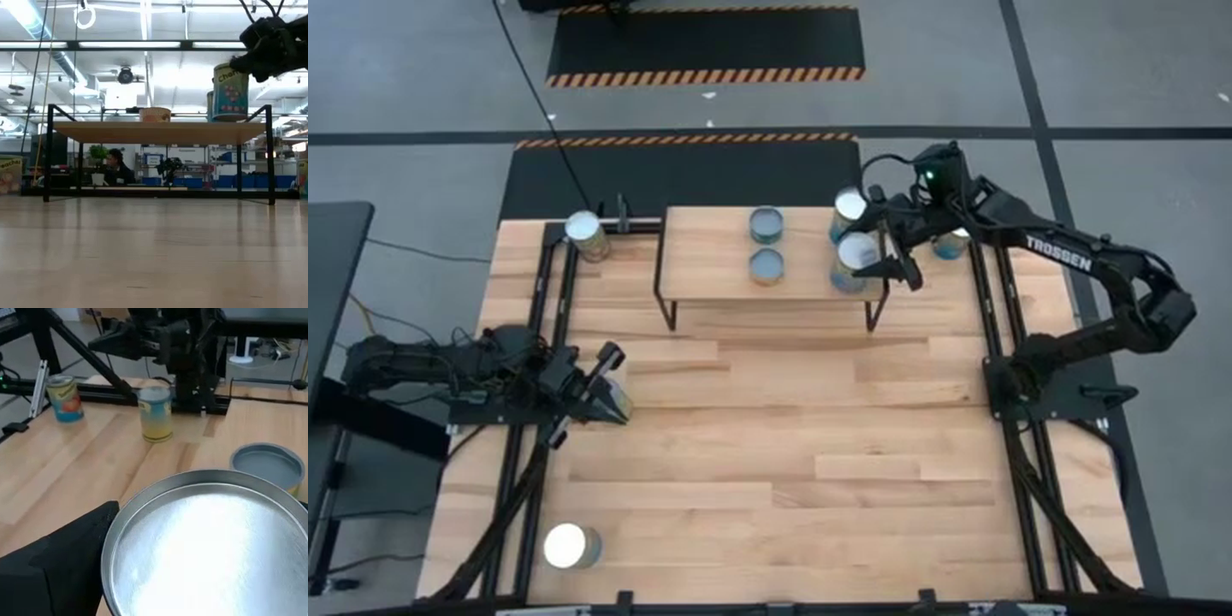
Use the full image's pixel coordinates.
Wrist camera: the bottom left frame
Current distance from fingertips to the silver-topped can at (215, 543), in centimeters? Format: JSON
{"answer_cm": 1.9}
